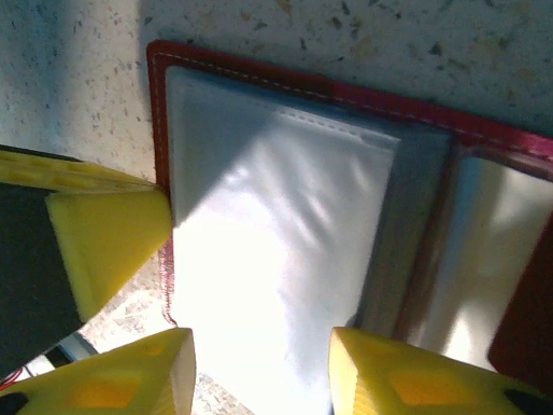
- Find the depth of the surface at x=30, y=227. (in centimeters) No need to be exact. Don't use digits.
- nine centimetres
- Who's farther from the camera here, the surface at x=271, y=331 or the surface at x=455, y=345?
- the surface at x=271, y=331
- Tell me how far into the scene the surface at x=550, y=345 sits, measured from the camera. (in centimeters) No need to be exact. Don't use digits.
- seven centimetres
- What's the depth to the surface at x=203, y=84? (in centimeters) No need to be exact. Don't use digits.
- ten centimetres
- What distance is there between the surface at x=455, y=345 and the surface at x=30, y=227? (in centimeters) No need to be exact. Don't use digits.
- ten centimetres
